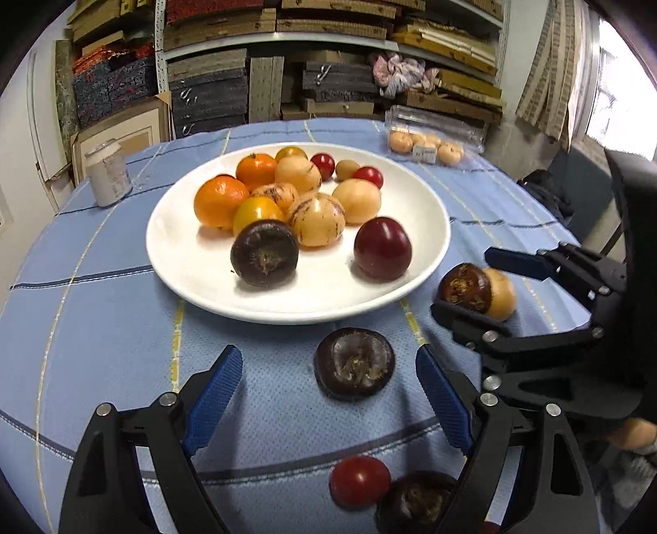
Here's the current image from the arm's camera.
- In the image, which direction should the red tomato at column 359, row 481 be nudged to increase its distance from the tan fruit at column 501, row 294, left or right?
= left
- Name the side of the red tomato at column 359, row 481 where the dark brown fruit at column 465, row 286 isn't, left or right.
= left
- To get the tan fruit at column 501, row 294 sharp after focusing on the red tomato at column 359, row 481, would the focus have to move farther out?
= yes
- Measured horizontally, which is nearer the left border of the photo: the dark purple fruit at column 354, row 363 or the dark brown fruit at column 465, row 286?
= the dark purple fruit
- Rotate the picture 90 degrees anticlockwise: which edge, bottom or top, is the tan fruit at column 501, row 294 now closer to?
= top
